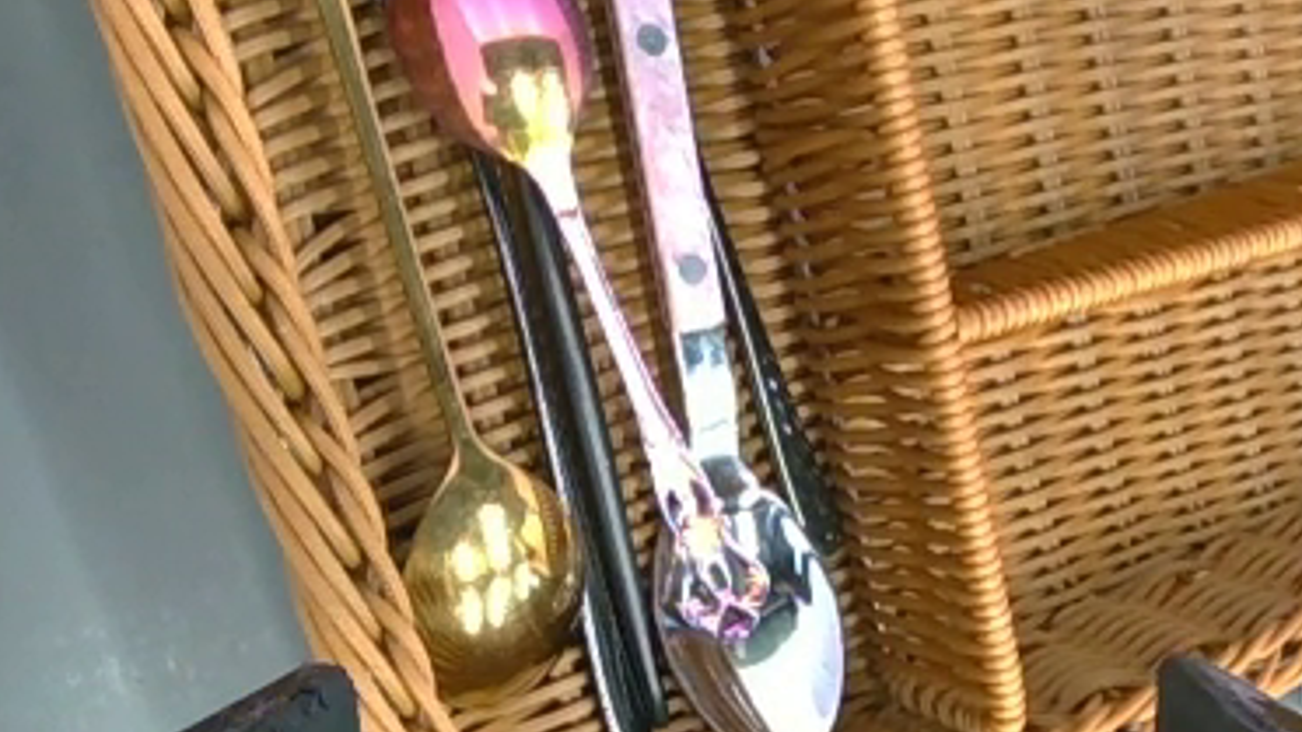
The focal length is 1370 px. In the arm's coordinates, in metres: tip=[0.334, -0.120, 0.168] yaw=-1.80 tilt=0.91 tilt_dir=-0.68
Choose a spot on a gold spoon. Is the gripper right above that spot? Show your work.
Gold spoon: at (495, 569)
Where the gripper would land: (428, 573)
Gap right in the picture ≈ 0.013 m
Gap up in the picture ≈ 0.000 m
Picture right, in the arm's axes = (cos(yaw), sin(yaw)) = (cos(-1.80), sin(-1.80)) = (-0.227, -0.974)
Picture up, in the arm's axes = (-sin(yaw), cos(yaw)) = (0.974, -0.227)
Move = gap right × picture right + gap up × picture up = 0.013 × (-0.227, -0.974) + 0.000 × (0.974, -0.227) = (-0.003, -0.013) m
Goal = tip + move = (0.334, -0.120) + (-0.003, -0.013) = (0.331, -0.133) m
Length of the move = √((-0.003)² + (-0.013)²) = 0.013 m
Lined up (within 0.02 m)? 0.013 < 0.02, so yes
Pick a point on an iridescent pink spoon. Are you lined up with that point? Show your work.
Iridescent pink spoon: at (488, 26)
Where the gripper would land: (428, 573)
Gap right in the picture ≈ 0.008 m
Gap up in the picture ≈ 0.099 m
Picture right, in the arm's axes = (cos(yaw), sin(yaw)) = (cos(-1.80), sin(-1.80)) = (-0.227, -0.974)
Picture up, in the arm's axes = (-sin(yaw), cos(yaw)) = (0.974, -0.227)
Move = gap right × picture right + gap up × picture up = 0.008 × (-0.227, -0.974) + 0.099 × (0.974, -0.227) = (0.095, -0.030) m
Goal = tip + move = (0.334, -0.120) + (0.095, -0.030) = (0.429, -0.150) m
Length of the move = √(0.095² + (-0.030)²) = 0.100 m
Lined up (within 0.02 m)? 0.100 ≥ 0.02, so no
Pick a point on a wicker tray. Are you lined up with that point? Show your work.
Wicker tray: at (1202, 54)
Where the gripper would land: (428, 573)
Gap right in the picture ≈ 0.211 m
Gap up in the picture ≈ 0.124 m
Picture right, in the arm's axes = (cos(yaw), sin(yaw)) = (cos(-1.80), sin(-1.80)) = (-0.227, -0.974)
Picture up, in the arm's axes = (-sin(yaw), cos(yaw)) = (0.974, -0.227)
Move = gap right × picture right + gap up × picture up = 0.211 × (-0.227, -0.974) + 0.124 × (0.974, -0.227) = (0.073, -0.234) m
Goal = tip + move = (0.334, -0.120) + (0.073, -0.234) = (0.407, -0.354) m
Length of the move = √(0.073² + (-0.234)²) = 0.245 m
Lined up (within 0.02 m)? 0.245 ≥ 0.02, so no
